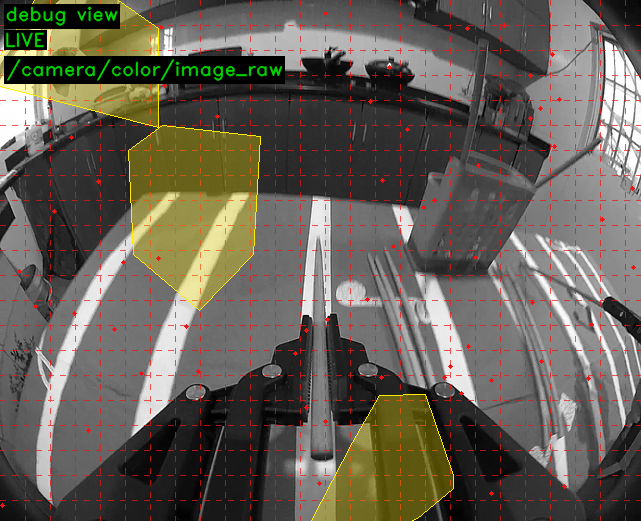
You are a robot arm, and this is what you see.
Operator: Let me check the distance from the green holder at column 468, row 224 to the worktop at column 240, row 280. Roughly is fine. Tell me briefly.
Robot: 26 centimeters or so.
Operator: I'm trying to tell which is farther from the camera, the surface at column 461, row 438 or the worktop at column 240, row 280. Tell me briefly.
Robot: The worktop at column 240, row 280 is more distant.
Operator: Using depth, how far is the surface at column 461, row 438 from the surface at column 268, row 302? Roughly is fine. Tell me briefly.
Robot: Around 21 centimeters.
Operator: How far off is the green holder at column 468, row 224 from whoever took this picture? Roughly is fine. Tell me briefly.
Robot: Close to 24 centimeters.
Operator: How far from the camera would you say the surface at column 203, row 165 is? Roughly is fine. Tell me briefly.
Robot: It's about 126 centimeters away.
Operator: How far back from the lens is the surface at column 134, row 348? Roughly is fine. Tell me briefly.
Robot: The camera is 17 centimeters from the surface at column 134, row 348.
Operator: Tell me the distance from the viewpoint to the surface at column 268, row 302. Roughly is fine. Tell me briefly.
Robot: 23 centimeters.
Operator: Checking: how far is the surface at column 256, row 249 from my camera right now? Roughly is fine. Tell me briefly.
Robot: Approximately 29 centimeters.
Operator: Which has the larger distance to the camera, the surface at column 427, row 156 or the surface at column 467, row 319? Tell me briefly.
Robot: The surface at column 427, row 156 is further away.
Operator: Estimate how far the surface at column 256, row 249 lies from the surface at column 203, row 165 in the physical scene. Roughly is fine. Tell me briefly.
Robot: It's about 127 centimeters.
